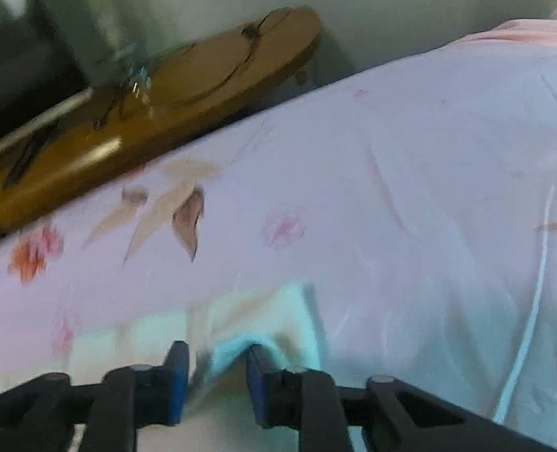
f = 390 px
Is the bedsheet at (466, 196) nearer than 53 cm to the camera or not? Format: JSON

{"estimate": true}

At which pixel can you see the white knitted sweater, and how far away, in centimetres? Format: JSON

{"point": null, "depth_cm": null}

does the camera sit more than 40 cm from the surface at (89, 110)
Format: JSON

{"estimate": true}

